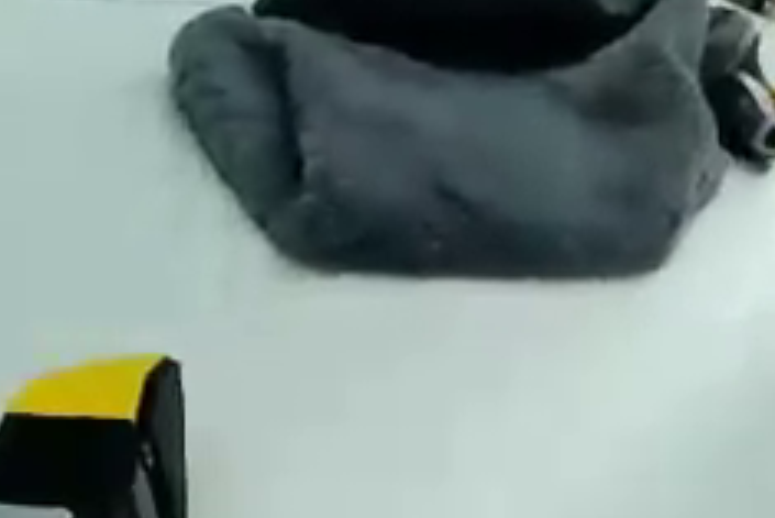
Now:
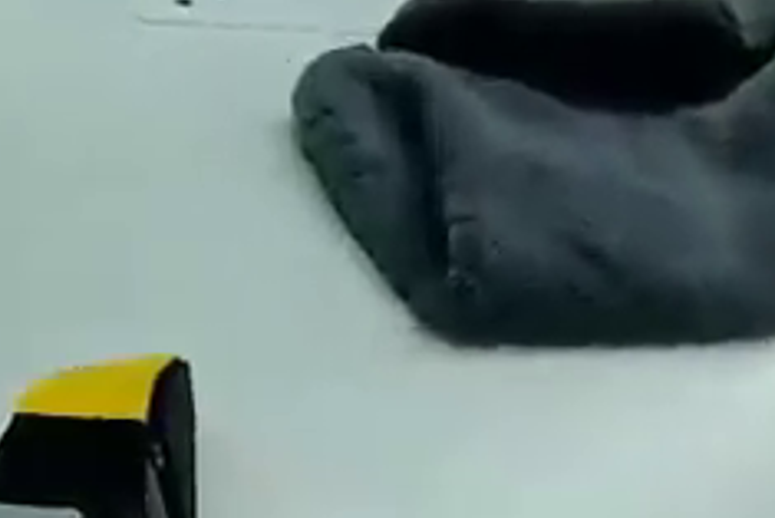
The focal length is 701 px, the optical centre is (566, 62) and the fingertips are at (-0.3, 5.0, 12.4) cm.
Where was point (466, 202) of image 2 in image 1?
[326, 146]
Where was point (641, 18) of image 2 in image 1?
out of view
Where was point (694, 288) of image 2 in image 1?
[552, 230]
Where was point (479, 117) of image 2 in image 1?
[346, 75]
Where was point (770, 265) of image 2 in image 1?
[626, 210]
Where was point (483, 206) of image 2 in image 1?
[345, 153]
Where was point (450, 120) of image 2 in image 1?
[316, 77]
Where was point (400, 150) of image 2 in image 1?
[267, 101]
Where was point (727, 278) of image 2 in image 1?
[584, 222]
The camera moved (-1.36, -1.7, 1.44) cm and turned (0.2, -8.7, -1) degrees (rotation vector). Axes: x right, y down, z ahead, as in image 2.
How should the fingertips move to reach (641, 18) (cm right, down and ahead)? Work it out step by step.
Match in image 1: out of view, so can't triangulate
Estimated depth ≈ 36.3 cm
Right of the camera = (x - centre x) × depth / focal length = (641 - 566) × 36.3 / 701 = 3.9 cm
Down from the camera = (y - centre y) × depth / focal length = (18 - 62) × 36.3 / 701 = -2.3 cm
From the fingertips = (right, down, depth) - fingertips = (3.9, -2.3, 36.3) - (-0.3, 5.0, 12.4) = (4.2, -7.3, 23.9) cm
Between the fingers? no
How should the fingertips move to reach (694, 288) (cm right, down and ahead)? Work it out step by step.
Match in image 1: (552, 230)
Lens distortion: too large to triangulate
Estimated depth ≈ 22.5 cm
Right of the camera ≈ 4.3 cm
Down from the camera ≈ 7.6 cm
From the fingertips = (right, down, depth) - fingertips = (4.3, 7.6, 22.5) - (-0.3, 5.0, 12.4) = (4.6, 2.6, 10.1) cm
Between the fingers? no
